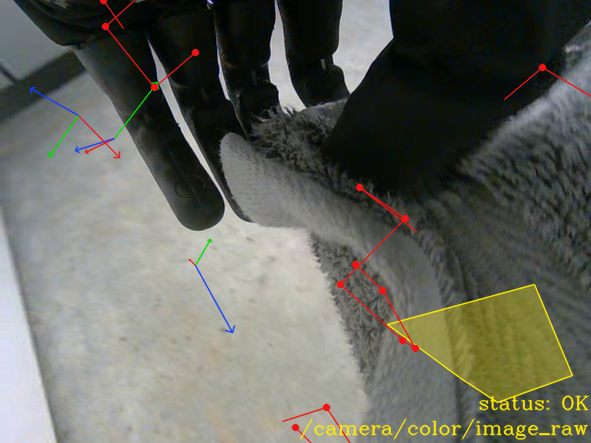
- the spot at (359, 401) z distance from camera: 489 millimeters
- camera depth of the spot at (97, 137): 950 millimeters
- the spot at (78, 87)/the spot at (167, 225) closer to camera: The spot at (167, 225)
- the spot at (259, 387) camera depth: 533 millimeters
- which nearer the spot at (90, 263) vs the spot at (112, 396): The spot at (112, 396)
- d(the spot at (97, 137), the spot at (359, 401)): 898 millimeters
